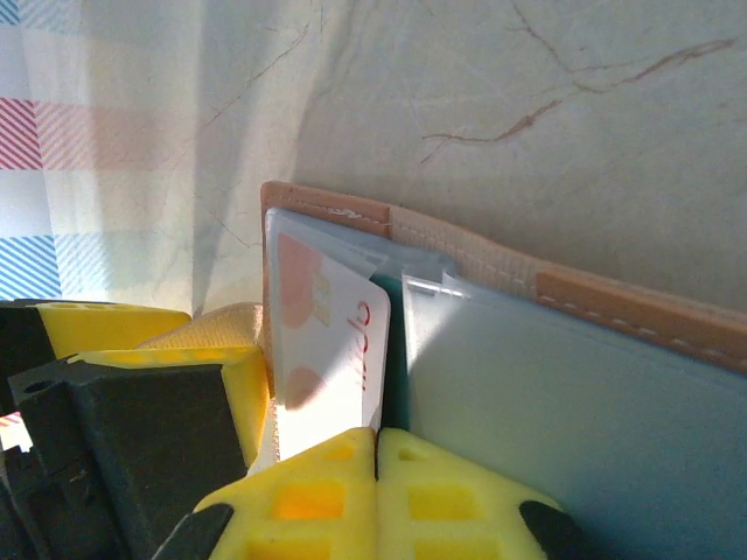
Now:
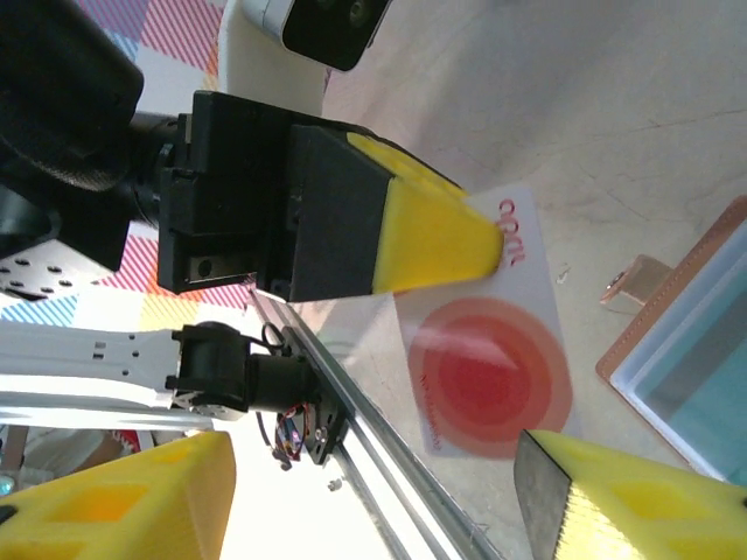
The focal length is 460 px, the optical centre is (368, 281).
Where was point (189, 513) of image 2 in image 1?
on the gripper
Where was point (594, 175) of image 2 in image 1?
[199, 194]
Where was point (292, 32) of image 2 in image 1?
moved
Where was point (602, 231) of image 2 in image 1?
[225, 268]
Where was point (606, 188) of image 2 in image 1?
[211, 208]
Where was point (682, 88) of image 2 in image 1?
[219, 52]
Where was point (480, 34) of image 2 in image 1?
[91, 32]
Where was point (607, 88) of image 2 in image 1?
[176, 72]
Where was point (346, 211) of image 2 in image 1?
moved
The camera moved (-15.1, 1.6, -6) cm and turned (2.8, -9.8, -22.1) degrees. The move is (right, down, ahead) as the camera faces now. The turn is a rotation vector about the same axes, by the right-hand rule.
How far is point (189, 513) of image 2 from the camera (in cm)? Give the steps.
In image 1: it moves with the camera, so can't triangulate
Depth ≈ 7.3 cm
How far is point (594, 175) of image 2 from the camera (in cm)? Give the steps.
In image 1: (199, 194)
Lens distortion: small
Corrected for the turn = (199, 194) rotated by (-2.8, 9.8, 22.1) degrees = (321, 180)
Disparity in x = 321 - 594 = -273 px
Pixels from centre = 321 - 368 = -47 px
Depth = (focal length · move right - pixels from centre · move ahead) / disparity = (460 · (-15.1) - (-47) · (-6)) / (-273) = (-6946 - 282) / (-273) = -7228 / (-273) = 26.5 cm
